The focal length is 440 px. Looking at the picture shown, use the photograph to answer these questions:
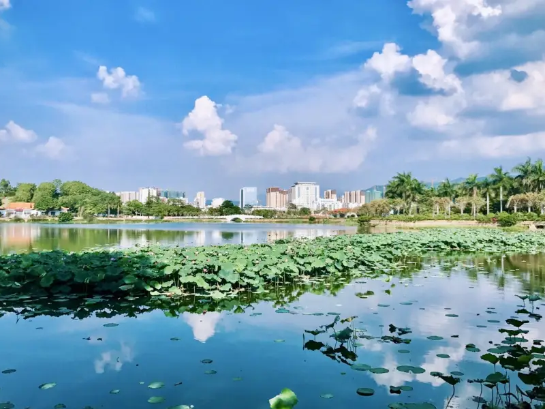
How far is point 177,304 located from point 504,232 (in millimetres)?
23478

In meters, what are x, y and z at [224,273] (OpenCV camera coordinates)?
(-0.87, 1.25, 7.96)

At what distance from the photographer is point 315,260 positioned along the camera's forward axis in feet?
33.2

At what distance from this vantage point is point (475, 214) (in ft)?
172

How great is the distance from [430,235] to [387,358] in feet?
53.5

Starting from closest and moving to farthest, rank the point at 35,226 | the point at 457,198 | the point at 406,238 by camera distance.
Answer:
the point at 406,238, the point at 35,226, the point at 457,198

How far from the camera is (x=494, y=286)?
9184mm

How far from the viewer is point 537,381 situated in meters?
3.54

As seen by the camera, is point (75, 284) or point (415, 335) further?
point (75, 284)

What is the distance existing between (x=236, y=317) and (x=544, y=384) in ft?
12.7

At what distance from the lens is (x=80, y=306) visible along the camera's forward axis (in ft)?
23.3

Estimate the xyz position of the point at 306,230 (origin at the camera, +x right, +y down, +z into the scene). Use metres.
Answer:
(3.32, 2.47, 42.69)

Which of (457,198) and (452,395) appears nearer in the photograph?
(452,395)

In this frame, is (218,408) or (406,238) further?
(406,238)

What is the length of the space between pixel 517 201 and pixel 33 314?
52.9m

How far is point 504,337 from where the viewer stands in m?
5.37

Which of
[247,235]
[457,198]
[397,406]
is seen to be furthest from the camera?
[457,198]

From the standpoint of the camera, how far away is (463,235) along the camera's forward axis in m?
20.0

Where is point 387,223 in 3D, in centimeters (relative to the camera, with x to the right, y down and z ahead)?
(1254, 206, 4843)

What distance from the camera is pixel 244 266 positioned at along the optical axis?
27.9ft

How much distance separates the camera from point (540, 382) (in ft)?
12.4

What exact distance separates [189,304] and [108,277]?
1.67 m

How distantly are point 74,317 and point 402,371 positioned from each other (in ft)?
15.3
